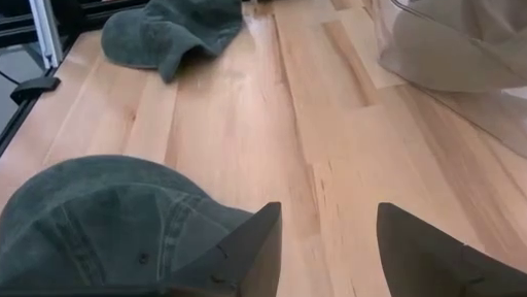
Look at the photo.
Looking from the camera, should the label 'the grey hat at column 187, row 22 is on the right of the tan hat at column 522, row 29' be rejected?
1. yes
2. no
1.
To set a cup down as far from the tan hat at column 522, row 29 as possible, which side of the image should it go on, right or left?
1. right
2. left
2.
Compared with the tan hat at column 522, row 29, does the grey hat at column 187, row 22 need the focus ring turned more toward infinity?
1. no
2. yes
2.
